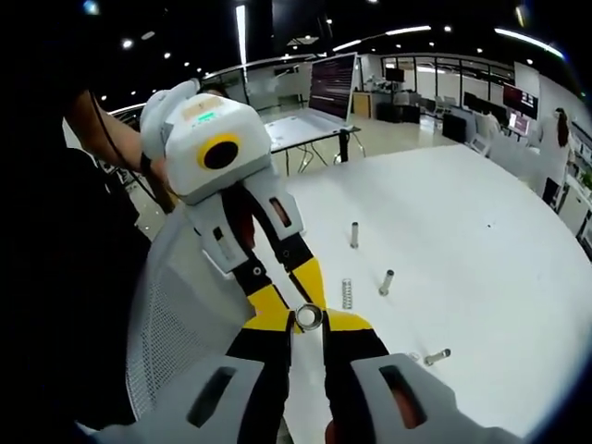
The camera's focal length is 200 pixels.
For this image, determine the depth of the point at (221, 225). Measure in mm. 137 mm
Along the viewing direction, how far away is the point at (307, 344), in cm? 25.0 cm
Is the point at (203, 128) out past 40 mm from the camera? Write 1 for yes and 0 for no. 1
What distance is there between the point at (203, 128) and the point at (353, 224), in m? 0.303 m
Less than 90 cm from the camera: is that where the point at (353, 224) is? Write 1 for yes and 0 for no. 1
